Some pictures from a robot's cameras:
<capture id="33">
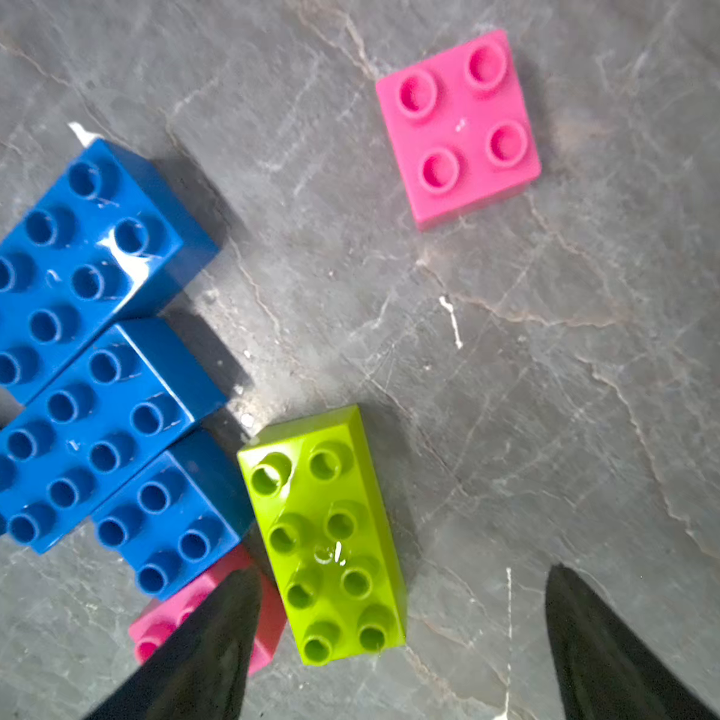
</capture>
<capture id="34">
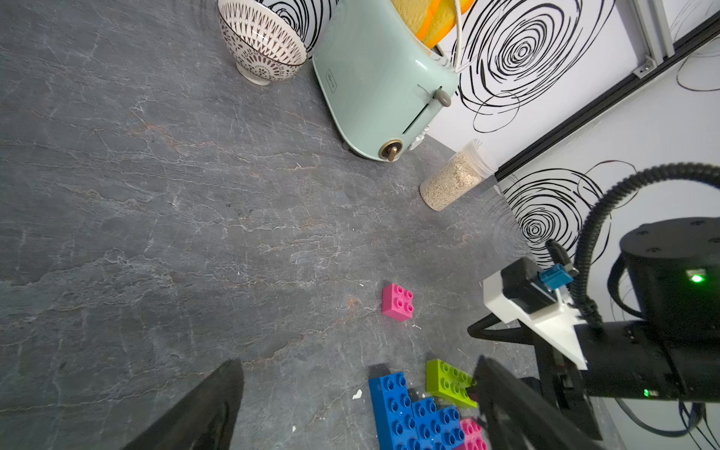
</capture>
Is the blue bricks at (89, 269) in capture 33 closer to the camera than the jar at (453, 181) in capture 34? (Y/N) Y
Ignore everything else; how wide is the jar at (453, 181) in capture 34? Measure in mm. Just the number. 59
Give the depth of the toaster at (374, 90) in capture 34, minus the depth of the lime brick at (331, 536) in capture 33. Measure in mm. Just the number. 235
